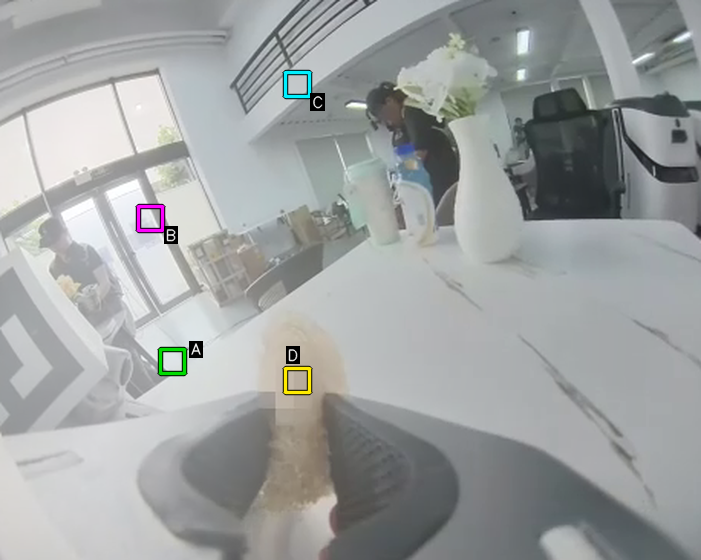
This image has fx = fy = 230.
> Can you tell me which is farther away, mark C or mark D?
mark C
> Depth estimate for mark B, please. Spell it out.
two hundred ninety centimetres
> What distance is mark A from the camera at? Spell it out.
one hundred eighty-one centimetres
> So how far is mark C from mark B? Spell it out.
three hundred twenty-one centimetres
